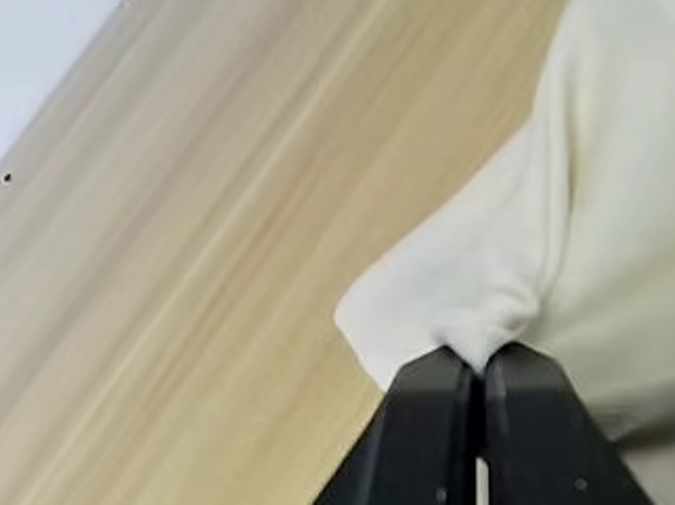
Guess how far the point at (510,334) is from the lens. Use centimetres. Approx. 8.3 cm.
distance camera the point at (493,321)
Use centimetres. Approx. 8.5 cm.
Which is closer to the camera if you compare the point at (424,501) and the point at (510,319)? The point at (424,501).
Check if the point at (420,451) is closer to camera than the point at (455,317). Yep.
How far does the camera sit from the point at (420,363), in centimetres? Approx. 8.5 cm.
Estimate how far the point at (455,317) lies from the point at (493,321) in the physical scene. Use centimetres. Approx. 0.6 cm.
